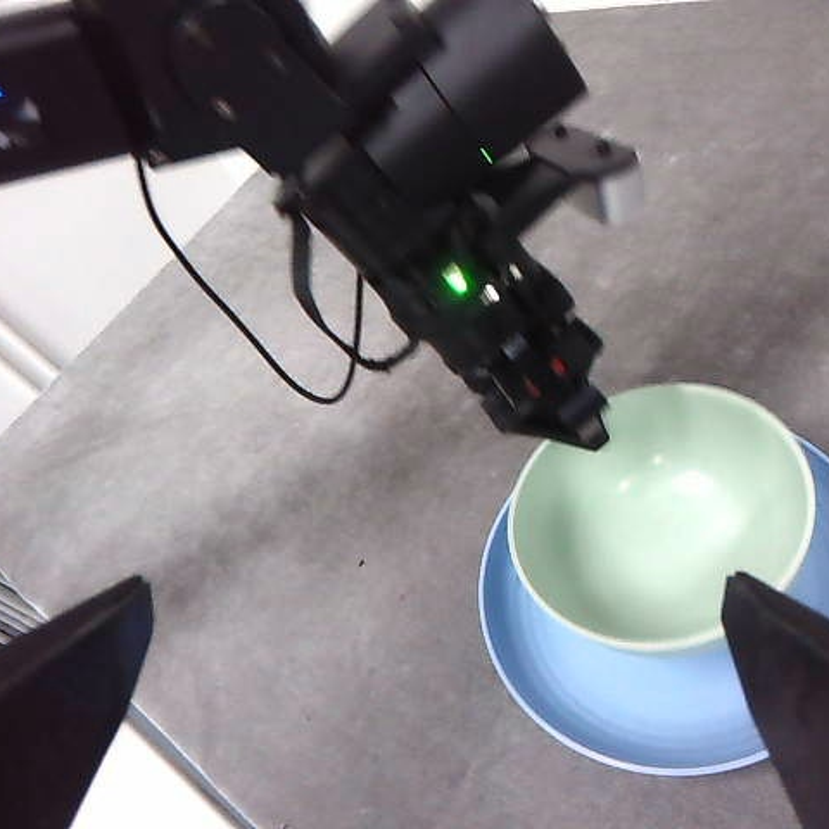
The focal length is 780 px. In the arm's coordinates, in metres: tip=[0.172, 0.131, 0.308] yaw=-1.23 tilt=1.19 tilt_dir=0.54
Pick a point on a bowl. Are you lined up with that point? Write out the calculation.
Bowl: at (657, 520)
Spot straight below the gripper: below the image
Error right in the image: about 0.009 m
Error up in the image: about 0.175 m
Image right, in the arm's axes = (cos(yaw), sin(yaw)) = (cos(-1.23), sin(-1.23)) = (0.334, -0.942)
Image up, in the arm's axes = (-sin(yaw), cos(yaw)) = (0.942, 0.334)
Move = error right * image right + error up * image up = 0.009 * (0.334, -0.942) + 0.175 * (0.942, 0.334) = (0.168, 0.050) m
New position = tip + move = (0.172, 0.131) + (0.168, 0.050) = (0.340, 0.181) m
Length of the move = sqrt(0.168^2 + 0.050^2) = 0.175 m
Lined up (within 0.02 m)? 0.175 >= 0.02, so no
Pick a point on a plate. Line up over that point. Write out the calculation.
Plate: at (525, 664)
Spot straight below the gripper: below the image
Error right in the image: about -0.075 m
Error up in the image: about 0.123 m
Image right, in the arm's axes = (cos(yaw), sin(yaw)) = (cos(-1.23), sin(-1.23)) = (0.334, -0.942)
Image up, in the arm's axes = (-sin(yaw), cos(yaw)) = (0.942, 0.334)
Move = error right * image right + error up * image up = -0.075 * (0.334, -0.942) + 0.123 * (0.942, 0.334) = (0.091, 0.112) m
New position = tip + move = (0.172, 0.131) + (0.091, 0.112) = (0.263, 0.243) m
Length of the move = sqrt(0.091^2 + 0.112^2) = 0.144 m
Lined up before moving (within 0.02 m)? 0.144 >= 0.02, so no
